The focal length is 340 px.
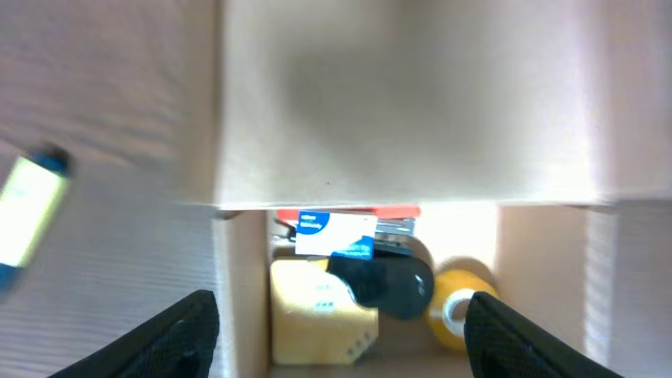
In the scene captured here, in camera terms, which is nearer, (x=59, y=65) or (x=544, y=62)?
(x=544, y=62)

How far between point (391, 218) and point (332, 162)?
9.8 centimetres

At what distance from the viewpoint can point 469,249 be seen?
270 millimetres

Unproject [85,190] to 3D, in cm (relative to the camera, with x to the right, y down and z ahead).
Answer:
(-19.2, 0.1, 25.6)

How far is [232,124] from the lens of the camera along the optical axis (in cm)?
16.3

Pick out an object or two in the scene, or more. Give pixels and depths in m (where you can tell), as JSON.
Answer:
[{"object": "table", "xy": [106, 96], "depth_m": 0.251}, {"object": "open container", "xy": [239, 299], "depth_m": 0.186}, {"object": "yellow roll", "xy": [462, 306]}, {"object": "yellow box", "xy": [307, 314], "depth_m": 0.254}, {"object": "white-and-blue packet", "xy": [331, 233], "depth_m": 0.227}]

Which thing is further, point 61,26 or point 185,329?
point 61,26

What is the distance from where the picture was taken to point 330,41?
0.16m

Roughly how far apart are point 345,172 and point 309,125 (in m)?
0.03

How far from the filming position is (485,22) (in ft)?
0.55

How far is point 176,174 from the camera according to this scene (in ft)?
0.85

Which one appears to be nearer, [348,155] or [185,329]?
[185,329]

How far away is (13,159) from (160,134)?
0.11 meters

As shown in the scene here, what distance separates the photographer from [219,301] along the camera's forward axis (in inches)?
6.71

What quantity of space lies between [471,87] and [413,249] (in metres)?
0.14

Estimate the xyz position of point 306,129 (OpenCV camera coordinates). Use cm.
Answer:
(-1.6, -2.9, 16.5)

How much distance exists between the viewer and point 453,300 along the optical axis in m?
0.26

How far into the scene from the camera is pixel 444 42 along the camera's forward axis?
6.57 inches
